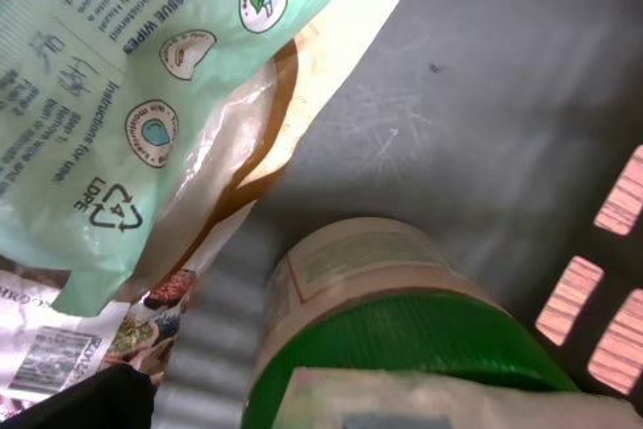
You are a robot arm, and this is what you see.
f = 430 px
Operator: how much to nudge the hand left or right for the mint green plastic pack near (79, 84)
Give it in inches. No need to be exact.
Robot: 2 inches to the left.
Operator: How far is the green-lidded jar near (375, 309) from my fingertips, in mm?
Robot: 23 millimeters.
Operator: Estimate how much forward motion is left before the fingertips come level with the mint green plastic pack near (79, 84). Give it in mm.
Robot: 12 millimeters.
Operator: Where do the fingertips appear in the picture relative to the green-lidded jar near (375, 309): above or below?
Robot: Below.
